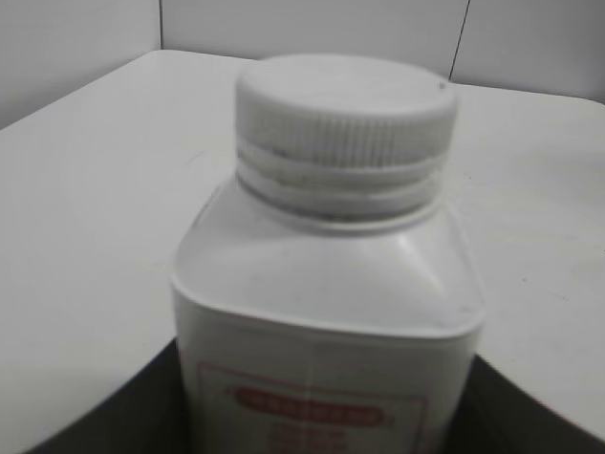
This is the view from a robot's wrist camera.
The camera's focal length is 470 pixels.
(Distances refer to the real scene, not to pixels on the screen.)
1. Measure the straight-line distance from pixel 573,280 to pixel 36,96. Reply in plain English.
My estimate is 453 mm.
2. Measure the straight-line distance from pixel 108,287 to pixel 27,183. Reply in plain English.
My estimate is 117 mm.
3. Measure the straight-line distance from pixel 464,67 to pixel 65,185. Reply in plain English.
My estimate is 509 mm.
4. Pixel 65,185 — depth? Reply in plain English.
Around 309 mm.
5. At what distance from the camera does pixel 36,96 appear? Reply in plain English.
Depth: 426 mm.
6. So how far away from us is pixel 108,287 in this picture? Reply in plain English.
Roughly 239 mm.
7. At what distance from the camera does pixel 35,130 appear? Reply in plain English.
369 mm from the camera.
